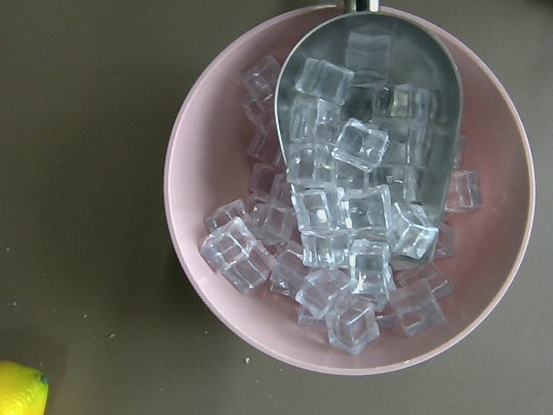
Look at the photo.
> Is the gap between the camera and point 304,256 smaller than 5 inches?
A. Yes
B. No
B. No
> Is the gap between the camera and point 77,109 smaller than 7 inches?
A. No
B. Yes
A. No
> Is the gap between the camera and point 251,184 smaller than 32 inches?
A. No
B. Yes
B. Yes
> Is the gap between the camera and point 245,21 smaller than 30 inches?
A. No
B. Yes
B. Yes
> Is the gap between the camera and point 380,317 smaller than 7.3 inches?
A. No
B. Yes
A. No
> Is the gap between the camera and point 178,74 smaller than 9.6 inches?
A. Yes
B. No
B. No
